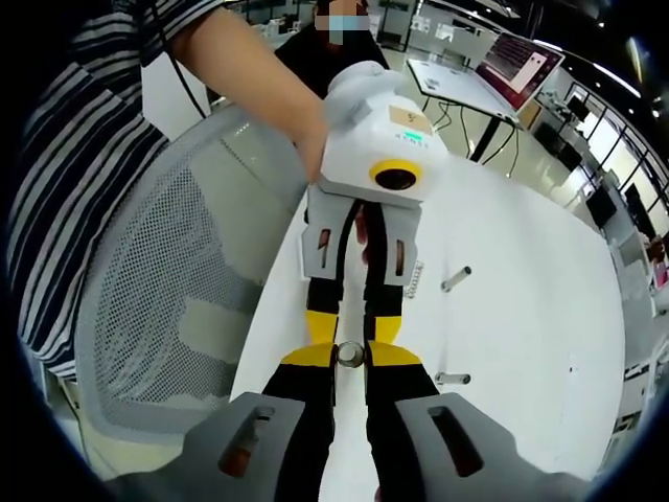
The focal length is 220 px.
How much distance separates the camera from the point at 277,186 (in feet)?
1.023

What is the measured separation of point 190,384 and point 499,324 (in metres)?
0.424

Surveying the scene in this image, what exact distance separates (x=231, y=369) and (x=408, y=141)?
1.109ft

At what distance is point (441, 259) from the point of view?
0.304 meters

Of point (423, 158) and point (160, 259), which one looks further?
point (160, 259)

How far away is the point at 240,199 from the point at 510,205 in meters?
0.534

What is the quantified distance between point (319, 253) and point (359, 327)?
0.140 meters

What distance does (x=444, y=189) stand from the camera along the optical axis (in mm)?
385

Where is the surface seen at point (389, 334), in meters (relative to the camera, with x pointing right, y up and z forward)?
(0.032, -0.062, 0.146)

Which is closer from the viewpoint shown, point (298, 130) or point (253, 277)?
point (298, 130)

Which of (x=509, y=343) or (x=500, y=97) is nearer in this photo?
(x=509, y=343)

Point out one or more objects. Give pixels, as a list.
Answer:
- spare spring (415, 276)

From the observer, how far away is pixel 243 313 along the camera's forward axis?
0.920 ft

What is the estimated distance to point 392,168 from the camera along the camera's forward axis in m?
0.102

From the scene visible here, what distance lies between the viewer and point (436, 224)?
33.8cm

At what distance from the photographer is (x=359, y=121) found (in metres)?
0.098

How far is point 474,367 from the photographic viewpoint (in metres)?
0.223

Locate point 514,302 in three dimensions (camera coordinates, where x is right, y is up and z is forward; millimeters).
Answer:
(280, -93, 275)
